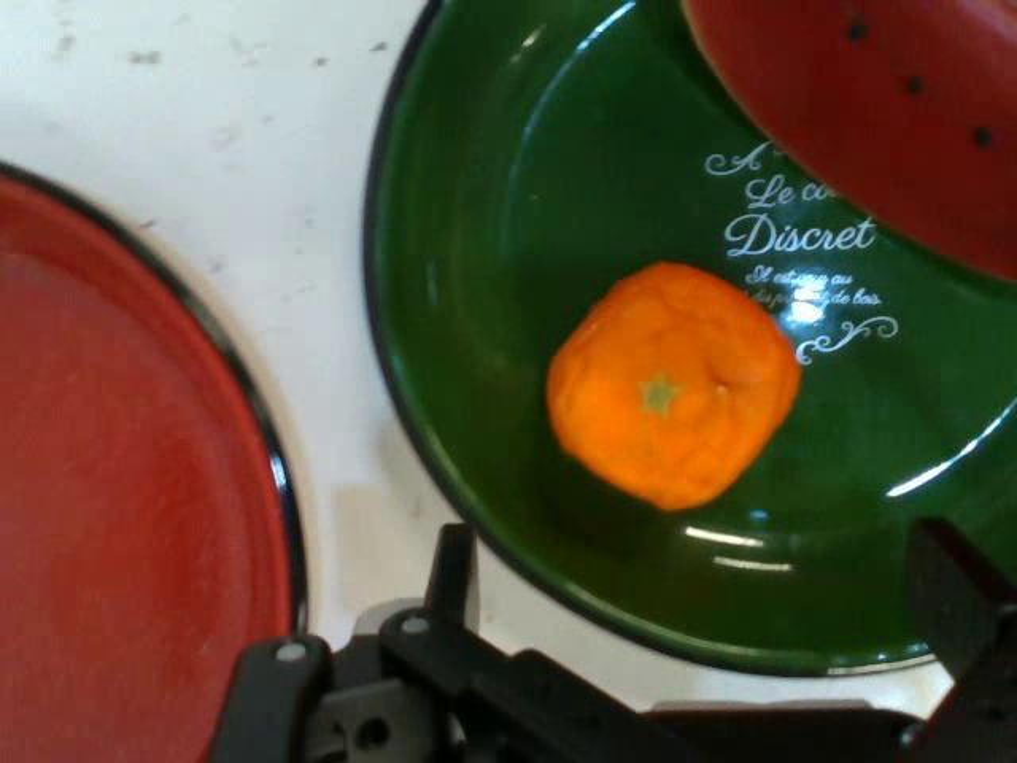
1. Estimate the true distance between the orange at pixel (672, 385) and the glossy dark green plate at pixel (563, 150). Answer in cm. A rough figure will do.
Roughly 8 centimeters in a straight line.
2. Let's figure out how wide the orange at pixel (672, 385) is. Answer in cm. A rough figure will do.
Around 5 centimeters across.
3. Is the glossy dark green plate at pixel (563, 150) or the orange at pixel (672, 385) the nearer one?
The orange is nearer.
